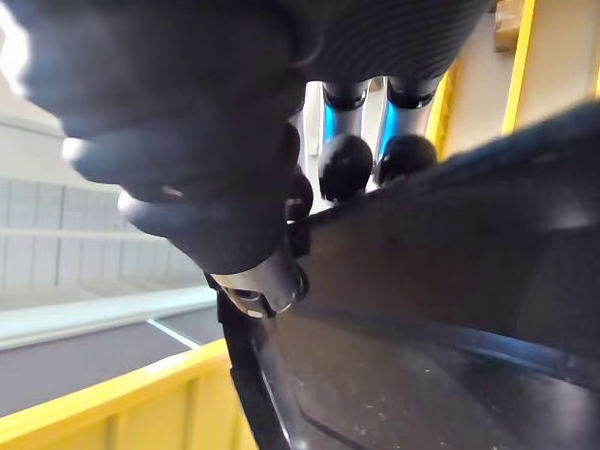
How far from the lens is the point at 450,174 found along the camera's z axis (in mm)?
85

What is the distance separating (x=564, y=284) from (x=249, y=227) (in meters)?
0.087

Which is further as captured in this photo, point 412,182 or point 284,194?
point 412,182

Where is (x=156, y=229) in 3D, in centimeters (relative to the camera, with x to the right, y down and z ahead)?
(-3.2, 0.1, 6.5)

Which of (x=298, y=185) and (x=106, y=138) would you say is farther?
(x=298, y=185)

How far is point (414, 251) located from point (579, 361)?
0.175ft

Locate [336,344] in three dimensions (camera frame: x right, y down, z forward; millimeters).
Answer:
(20, 64, 153)

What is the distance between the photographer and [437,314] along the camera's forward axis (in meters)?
0.116

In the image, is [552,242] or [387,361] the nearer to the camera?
[552,242]

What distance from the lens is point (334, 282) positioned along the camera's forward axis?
0.454ft

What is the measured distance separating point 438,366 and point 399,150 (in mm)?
97

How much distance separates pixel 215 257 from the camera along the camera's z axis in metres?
0.073

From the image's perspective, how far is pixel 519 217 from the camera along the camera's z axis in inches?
3.33

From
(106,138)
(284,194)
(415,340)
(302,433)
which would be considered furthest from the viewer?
(302,433)

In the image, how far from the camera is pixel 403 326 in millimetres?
129

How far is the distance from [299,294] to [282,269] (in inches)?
0.74

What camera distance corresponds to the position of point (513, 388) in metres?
0.096

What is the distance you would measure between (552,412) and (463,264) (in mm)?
49

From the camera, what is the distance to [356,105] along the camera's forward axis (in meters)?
0.143

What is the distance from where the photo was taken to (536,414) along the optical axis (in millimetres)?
90

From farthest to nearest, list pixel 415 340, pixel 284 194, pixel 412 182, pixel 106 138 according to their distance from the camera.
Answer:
pixel 415 340 → pixel 412 182 → pixel 284 194 → pixel 106 138

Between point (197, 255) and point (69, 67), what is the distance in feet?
0.149

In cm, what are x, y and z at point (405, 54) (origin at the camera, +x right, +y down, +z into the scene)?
(2.4, -3.9, 7.0)
